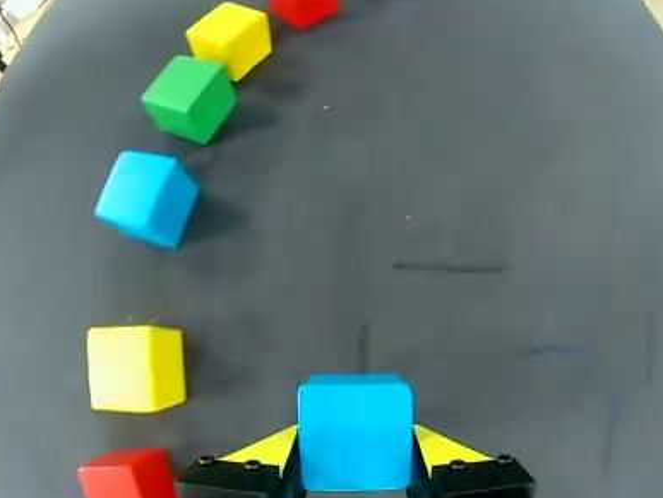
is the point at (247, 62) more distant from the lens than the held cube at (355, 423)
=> yes
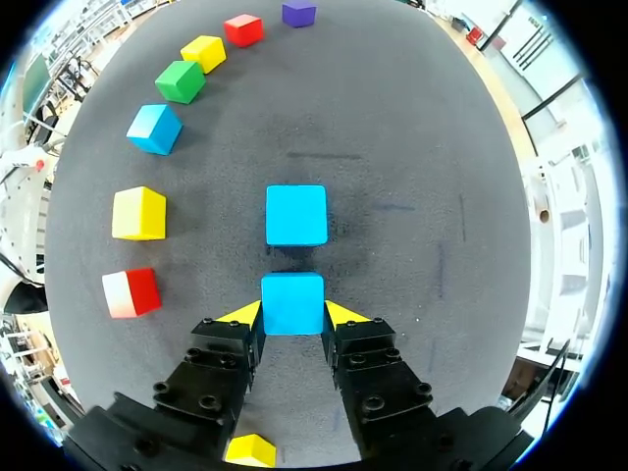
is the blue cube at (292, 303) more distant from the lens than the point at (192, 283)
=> no
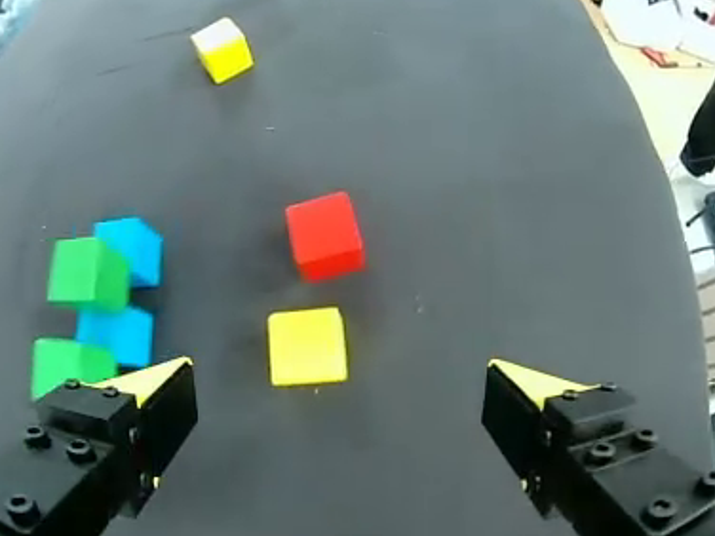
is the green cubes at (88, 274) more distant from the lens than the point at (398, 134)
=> no
